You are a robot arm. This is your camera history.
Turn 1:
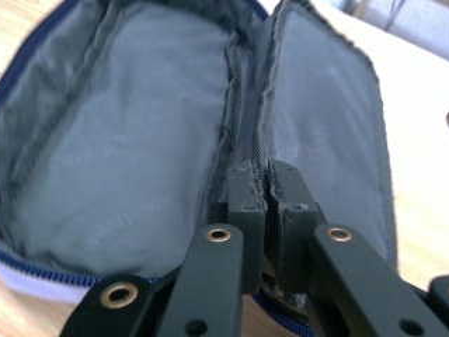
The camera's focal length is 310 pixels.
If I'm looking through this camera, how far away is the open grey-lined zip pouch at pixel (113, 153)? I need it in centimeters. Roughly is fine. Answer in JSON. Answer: {"result_cm": 17}
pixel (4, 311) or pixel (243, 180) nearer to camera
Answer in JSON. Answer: {"result": "pixel (243, 180)"}
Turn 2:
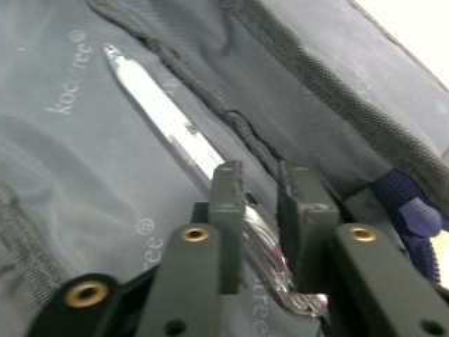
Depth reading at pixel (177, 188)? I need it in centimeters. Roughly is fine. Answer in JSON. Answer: {"result_cm": 12}
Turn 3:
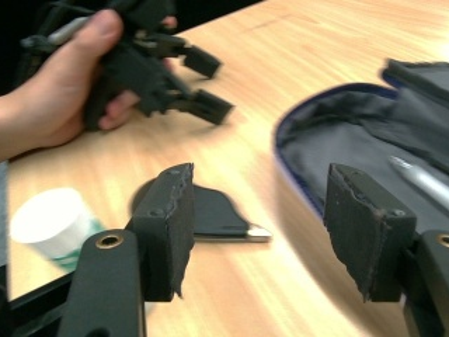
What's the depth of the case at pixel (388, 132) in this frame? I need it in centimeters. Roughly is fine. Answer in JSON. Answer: {"result_cm": 23}
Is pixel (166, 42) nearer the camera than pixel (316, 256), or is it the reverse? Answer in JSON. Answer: {"result": "pixel (316, 256)"}
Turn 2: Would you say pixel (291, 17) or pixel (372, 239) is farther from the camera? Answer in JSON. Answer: {"result": "pixel (291, 17)"}
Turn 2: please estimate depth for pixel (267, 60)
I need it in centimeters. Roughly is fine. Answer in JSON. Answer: {"result_cm": 11}
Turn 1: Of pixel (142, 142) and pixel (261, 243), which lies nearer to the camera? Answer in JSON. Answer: {"result": "pixel (261, 243)"}
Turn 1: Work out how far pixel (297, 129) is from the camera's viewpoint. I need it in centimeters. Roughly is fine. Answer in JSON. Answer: {"result_cm": 18}
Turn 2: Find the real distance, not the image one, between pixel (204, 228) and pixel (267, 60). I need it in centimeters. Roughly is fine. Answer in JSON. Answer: {"result_cm": 7}
